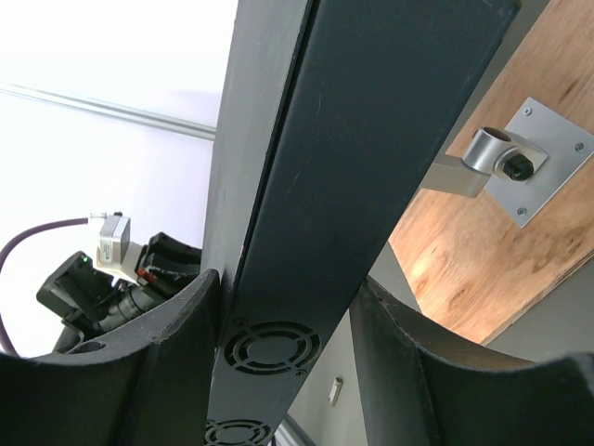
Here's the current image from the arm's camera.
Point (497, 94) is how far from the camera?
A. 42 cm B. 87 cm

A

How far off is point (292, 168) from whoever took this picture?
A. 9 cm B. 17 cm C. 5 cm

A

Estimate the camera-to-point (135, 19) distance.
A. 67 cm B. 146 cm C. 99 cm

A

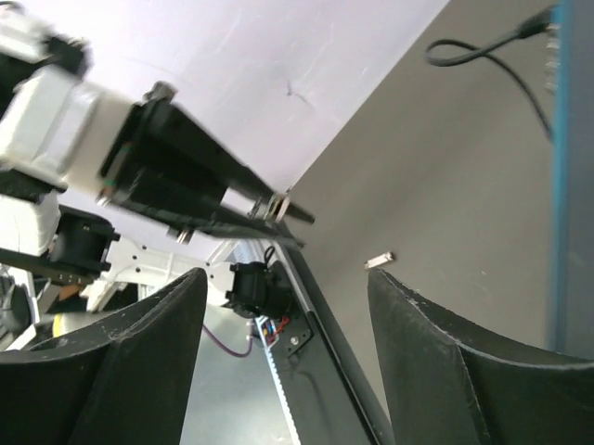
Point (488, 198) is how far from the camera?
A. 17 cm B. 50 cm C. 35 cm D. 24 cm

B

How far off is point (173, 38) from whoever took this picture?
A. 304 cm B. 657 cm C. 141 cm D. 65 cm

D

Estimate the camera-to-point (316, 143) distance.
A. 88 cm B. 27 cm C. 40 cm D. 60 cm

A

